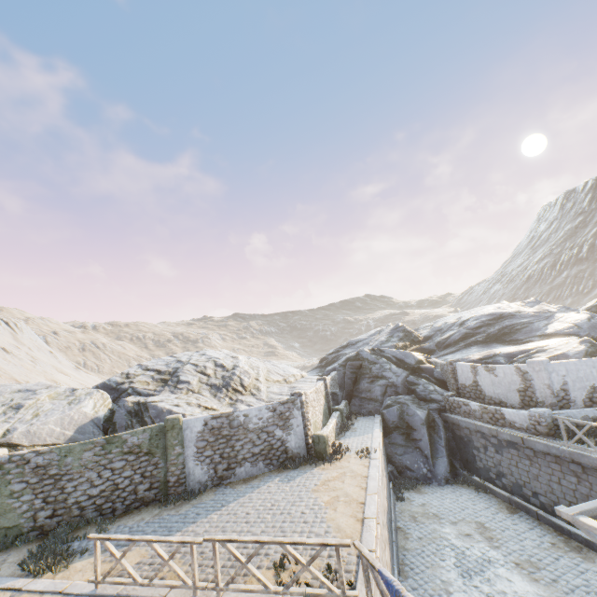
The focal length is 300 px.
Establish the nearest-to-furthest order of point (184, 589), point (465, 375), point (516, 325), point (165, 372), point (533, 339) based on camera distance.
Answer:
point (184, 589)
point (465, 375)
point (165, 372)
point (533, 339)
point (516, 325)

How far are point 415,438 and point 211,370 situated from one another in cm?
1510

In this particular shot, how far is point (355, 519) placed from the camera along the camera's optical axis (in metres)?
9.06

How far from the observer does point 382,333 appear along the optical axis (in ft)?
104

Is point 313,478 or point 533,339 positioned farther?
point 533,339

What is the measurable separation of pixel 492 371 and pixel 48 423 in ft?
73.6

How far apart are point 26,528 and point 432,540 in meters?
15.6

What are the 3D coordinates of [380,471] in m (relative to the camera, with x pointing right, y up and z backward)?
(3.31, -7.02, -12.12)

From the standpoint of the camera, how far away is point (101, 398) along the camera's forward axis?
1662 cm

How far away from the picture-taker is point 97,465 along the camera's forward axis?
1185cm

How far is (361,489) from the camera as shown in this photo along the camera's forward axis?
10.9 m

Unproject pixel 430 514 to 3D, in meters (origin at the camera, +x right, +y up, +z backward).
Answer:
(6.33, -10.35, -14.31)

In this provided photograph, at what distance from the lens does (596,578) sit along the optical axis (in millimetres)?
9609

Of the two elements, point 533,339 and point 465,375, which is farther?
point 533,339

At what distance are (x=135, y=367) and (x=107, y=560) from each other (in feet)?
52.7

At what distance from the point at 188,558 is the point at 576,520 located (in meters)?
10.7

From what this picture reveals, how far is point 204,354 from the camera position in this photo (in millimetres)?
26969

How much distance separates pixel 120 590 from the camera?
7.41 m

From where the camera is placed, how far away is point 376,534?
8180mm

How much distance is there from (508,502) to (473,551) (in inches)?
164

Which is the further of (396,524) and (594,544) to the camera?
(396,524)

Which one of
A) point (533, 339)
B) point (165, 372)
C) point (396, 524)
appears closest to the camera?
point (396, 524)

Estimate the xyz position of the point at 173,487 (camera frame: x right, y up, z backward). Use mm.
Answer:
(-5201, -7831, -12375)
